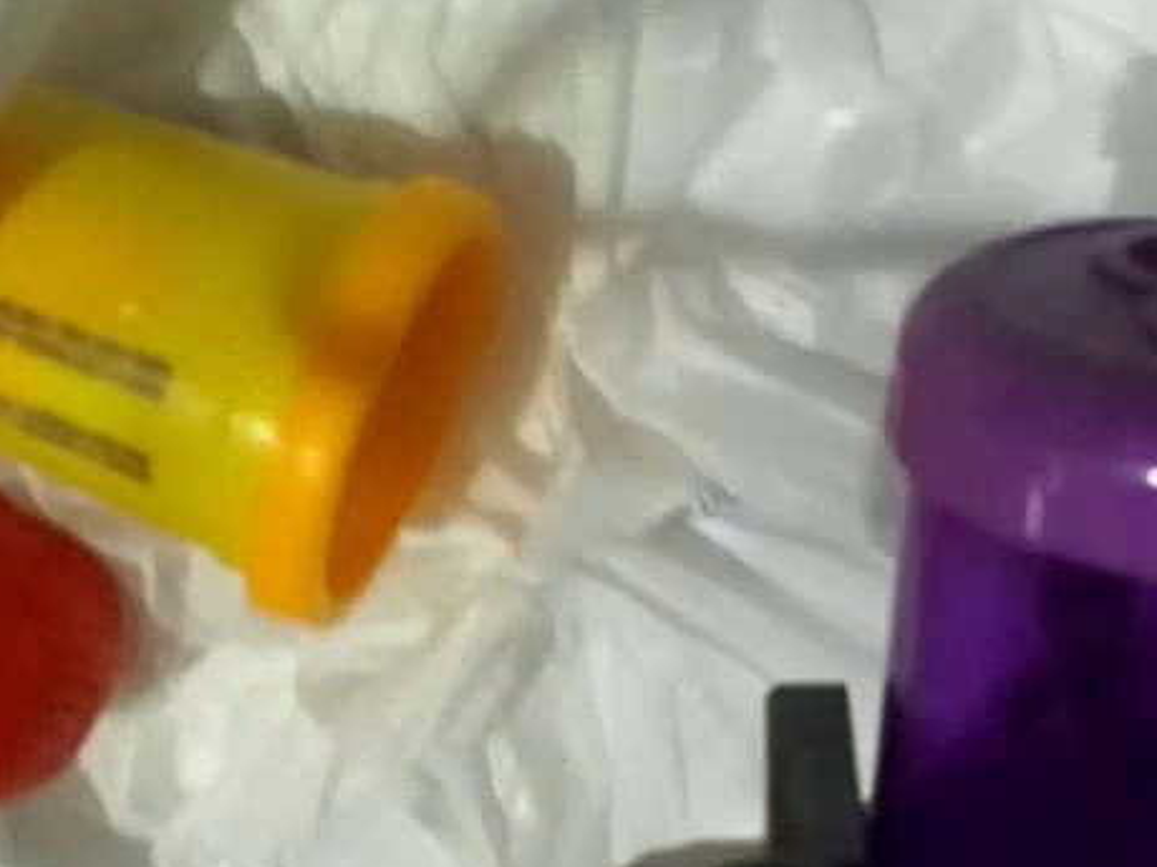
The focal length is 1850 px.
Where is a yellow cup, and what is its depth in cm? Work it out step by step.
Location: (197, 318)
Endpoints: (86, 492), (271, 156)
Size in pixels = √((271 − 86)² + (492 − 156)²) = 384 px
Physical size ≈ 3.9 cm
Depth = focal length × physical size ÷ size in pixels = 1850 × 3.9 ÷ 384 = 18.8 cm
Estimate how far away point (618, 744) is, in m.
0.244
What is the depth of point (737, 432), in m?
0.208
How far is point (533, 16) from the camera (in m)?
0.196
